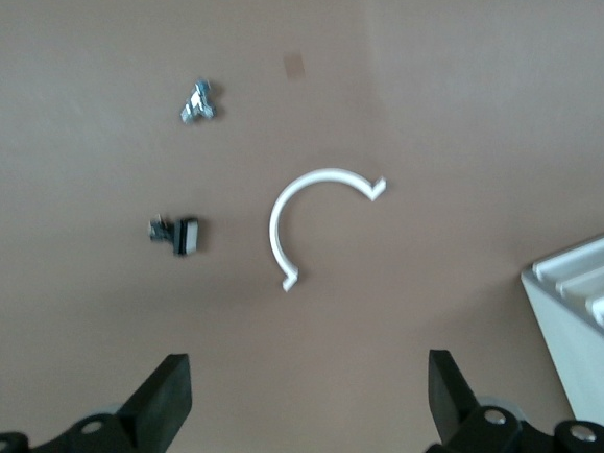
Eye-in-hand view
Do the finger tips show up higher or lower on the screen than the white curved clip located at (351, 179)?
Lower

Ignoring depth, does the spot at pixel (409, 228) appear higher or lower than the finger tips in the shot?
Higher

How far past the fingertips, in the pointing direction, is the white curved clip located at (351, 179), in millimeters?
About 379 millimeters

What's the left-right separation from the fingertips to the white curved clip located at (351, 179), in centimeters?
Right by 2.8 centimeters

